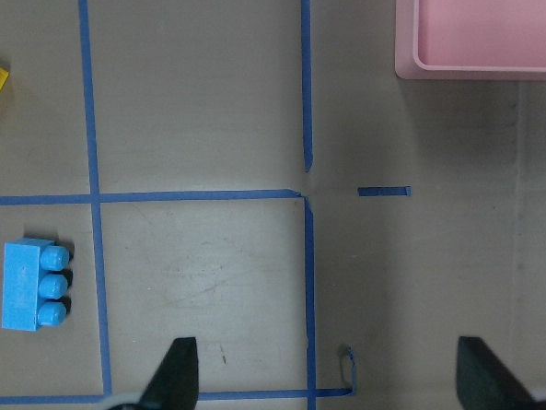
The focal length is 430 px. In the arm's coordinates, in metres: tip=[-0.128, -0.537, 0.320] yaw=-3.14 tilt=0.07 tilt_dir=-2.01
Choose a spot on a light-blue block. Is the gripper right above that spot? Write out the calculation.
Light-blue block: at (33, 283)
Spot straight below the gripper: (302, 225)
Error right in the picture ≈ -0.291 m
Error up in the picture ≈ -0.053 m
Picture right, in the arm's axes = (cos(yaw), sin(yaw)) = (cos(-3.14), sin(-3.14)) = (-1.000, -0.002)
Picture up, in the arm's axes = (-sin(yaw), cos(yaw)) = (0.002, -1.000)
Move = error right × picture right + error up × picture up = -0.291 × (-1.000, -0.002) + (-0.053) × (0.002, -1.000) = (0.291, 0.054) m
Goal = tip + move = (-0.128, -0.537) + (0.291, 0.054) = (0.163, -0.483) m
Length of the move = √(0.291² + 0.054²) = 0.296 m
Lined up (within 0.02 m)? 0.296 ≥ 0.02, so no
